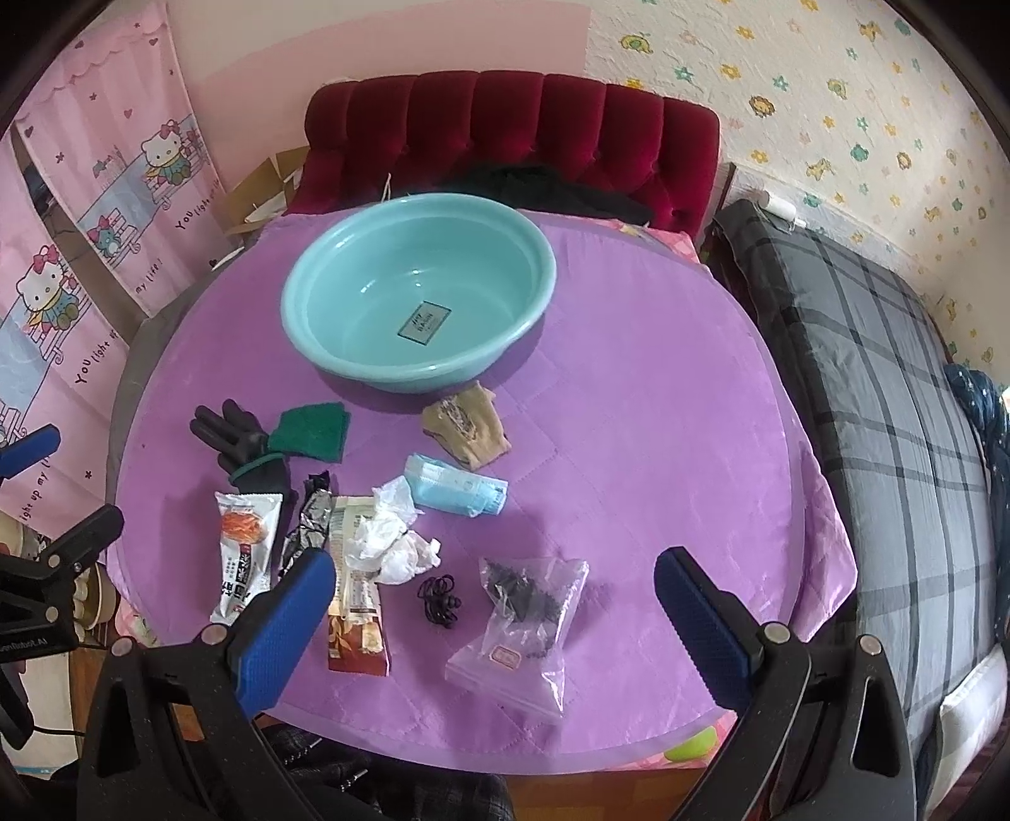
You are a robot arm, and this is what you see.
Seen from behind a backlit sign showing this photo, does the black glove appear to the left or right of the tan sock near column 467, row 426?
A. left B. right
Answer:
B
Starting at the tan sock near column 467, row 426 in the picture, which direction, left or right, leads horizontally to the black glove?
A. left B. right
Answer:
A
